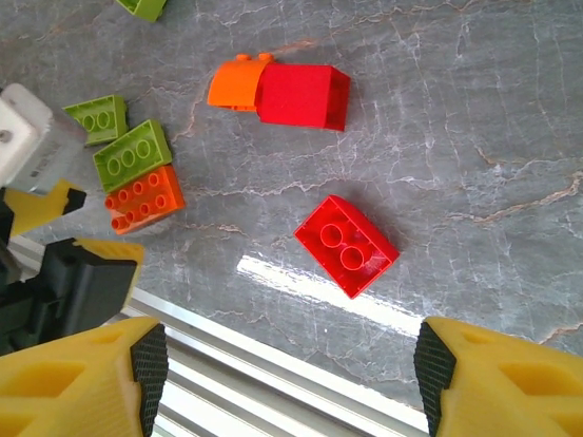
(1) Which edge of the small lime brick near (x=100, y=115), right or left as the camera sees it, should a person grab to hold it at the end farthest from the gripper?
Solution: Left.
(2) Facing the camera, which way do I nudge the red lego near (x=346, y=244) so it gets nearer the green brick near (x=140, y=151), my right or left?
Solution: Right.
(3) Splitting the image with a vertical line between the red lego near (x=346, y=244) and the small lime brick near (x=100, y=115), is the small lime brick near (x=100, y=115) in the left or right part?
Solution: Left.
